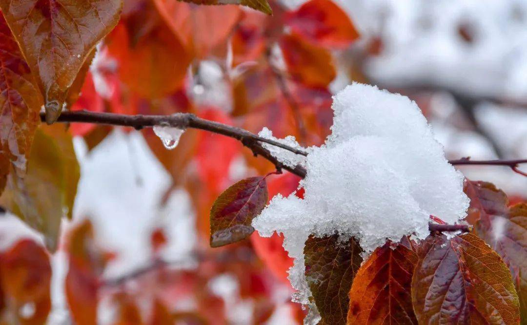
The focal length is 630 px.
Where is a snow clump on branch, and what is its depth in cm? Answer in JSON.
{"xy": [368, 179], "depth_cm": 17.9}
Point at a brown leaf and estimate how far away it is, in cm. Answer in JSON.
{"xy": [462, 283], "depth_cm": 17.1}
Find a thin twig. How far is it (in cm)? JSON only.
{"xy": [185, 123], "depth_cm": 19.2}
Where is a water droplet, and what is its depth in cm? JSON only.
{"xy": [169, 135], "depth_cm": 20.7}
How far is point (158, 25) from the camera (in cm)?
27.3
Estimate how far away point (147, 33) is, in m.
0.270
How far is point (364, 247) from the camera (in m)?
0.174
